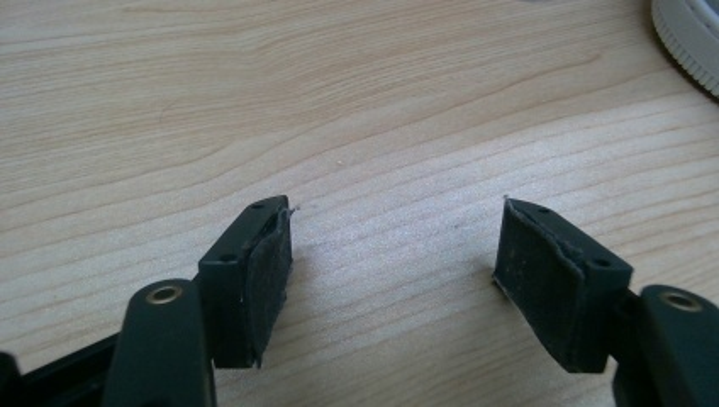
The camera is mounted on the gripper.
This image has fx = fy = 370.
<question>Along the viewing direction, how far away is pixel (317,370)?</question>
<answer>9.5 cm</answer>
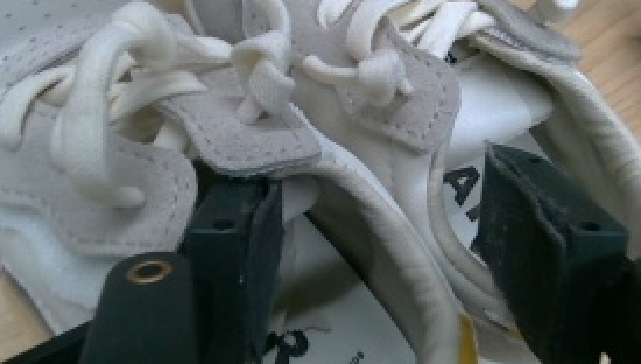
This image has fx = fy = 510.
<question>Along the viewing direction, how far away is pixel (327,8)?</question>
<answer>11.0 cm</answer>
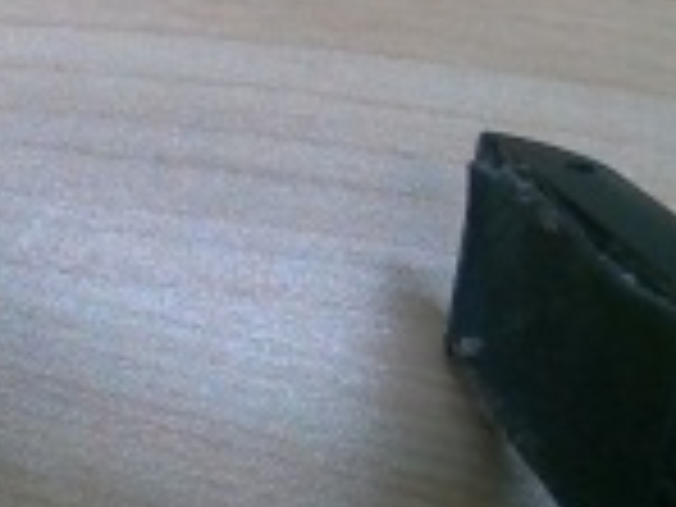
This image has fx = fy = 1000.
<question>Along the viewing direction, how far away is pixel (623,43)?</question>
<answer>13.6 cm</answer>
